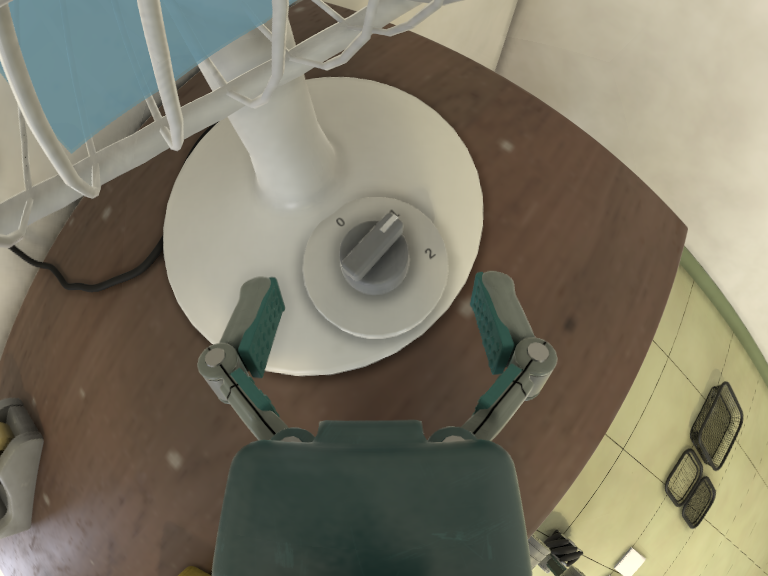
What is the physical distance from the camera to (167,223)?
0.186 metres

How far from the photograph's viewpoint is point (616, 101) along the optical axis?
0.762 m

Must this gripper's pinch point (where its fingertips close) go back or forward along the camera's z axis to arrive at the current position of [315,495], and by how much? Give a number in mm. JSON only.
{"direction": "back", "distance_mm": 72}

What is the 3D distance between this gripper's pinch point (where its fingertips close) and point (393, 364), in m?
0.075

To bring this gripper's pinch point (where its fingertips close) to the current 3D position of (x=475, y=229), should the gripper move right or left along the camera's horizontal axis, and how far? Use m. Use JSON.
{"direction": "right", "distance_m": 0.055}

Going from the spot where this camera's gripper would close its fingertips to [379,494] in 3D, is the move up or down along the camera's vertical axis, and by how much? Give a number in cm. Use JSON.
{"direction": "down", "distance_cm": 3.5}

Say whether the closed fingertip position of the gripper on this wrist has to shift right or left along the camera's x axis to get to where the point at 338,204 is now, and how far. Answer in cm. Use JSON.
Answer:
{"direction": "left", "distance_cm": 2.0}

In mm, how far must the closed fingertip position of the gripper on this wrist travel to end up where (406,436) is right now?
66

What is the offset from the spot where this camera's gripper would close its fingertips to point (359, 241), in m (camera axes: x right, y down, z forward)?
(-0.008, -0.020, 0.022)

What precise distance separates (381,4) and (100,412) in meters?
0.288

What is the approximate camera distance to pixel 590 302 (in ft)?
0.616

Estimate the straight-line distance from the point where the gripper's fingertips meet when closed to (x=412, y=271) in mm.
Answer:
39

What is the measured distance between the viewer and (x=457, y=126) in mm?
217

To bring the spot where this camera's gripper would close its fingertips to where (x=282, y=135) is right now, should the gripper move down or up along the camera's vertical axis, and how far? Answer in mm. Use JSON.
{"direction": "up", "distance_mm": 58}

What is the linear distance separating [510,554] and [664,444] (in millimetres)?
1459

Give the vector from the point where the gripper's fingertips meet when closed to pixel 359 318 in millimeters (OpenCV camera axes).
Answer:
(-8, 14, 31)

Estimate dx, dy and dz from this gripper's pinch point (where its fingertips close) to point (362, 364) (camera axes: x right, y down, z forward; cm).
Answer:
(-0.8, 3.9, 4.9)

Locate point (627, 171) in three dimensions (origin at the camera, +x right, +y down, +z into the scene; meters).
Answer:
(0.199, -0.095, 0.211)

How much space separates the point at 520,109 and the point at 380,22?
203 mm

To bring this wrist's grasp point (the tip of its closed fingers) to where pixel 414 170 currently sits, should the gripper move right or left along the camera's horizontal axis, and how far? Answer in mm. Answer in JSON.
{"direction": "right", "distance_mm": 20}
